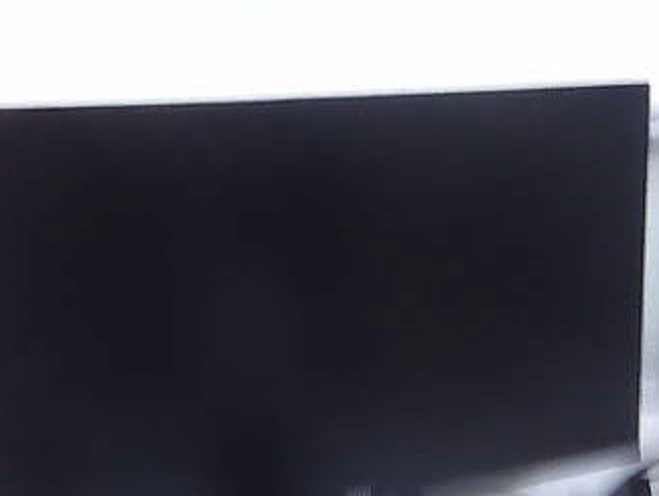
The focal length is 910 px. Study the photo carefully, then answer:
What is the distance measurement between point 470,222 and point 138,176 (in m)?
0.249

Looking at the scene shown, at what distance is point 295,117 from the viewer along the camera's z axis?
61.2cm

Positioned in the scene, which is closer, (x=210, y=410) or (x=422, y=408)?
(x=210, y=410)

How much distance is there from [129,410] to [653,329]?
1.970 ft

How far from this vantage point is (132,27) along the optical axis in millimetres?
689

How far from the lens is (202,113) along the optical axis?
0.588 m

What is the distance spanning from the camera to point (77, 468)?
1.983 feet

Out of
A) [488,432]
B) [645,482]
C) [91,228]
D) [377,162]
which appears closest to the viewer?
[91,228]

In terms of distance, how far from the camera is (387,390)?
2.240ft

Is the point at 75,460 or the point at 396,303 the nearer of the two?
the point at 75,460

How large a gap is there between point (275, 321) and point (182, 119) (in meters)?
0.153

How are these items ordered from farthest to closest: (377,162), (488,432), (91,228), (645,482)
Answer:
1. (645,482)
2. (488,432)
3. (377,162)
4. (91,228)

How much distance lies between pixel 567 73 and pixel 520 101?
216mm

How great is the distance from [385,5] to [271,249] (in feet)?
0.879

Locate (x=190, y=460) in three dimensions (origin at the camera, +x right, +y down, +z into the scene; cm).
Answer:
(-9.7, 14.9, 63.4)

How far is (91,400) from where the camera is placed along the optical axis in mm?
598

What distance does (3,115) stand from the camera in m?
0.542

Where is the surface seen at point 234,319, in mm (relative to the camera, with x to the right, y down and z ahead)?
(-65, 49, 624)

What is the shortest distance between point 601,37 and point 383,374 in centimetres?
41.3

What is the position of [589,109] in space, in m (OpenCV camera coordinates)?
(0.197, -0.104, 0.700)

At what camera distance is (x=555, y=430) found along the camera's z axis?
29.62 inches

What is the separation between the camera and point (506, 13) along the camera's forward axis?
826mm

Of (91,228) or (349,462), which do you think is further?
(349,462)
